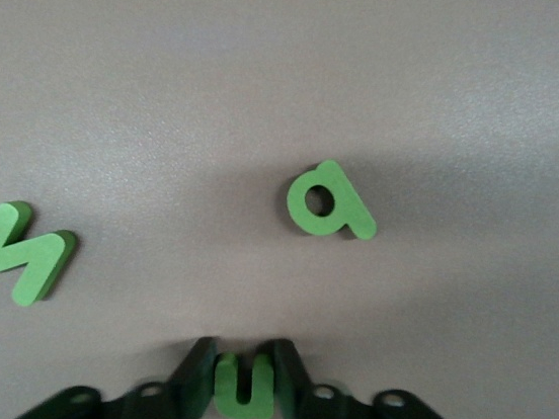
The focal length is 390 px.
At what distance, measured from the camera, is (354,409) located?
0.379ft

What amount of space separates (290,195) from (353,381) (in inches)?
3.10

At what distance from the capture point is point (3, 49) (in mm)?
145

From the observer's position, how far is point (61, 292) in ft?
0.495

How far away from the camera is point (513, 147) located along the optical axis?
0.490 feet

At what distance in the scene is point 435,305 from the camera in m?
0.153

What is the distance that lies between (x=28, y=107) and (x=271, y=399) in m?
0.144

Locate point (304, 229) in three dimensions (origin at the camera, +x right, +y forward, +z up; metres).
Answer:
(0.009, 0.143, -0.007)

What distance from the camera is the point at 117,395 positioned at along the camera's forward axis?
0.504 feet

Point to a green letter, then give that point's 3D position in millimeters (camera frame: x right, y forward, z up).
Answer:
[262,392], at (-6, 147, -70)

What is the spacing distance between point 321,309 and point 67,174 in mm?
111

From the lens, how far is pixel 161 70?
5.75 inches

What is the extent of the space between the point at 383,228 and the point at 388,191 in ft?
0.046

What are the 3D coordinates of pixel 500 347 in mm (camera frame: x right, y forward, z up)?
(87, 154, -55)

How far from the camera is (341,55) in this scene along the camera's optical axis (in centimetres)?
14.6
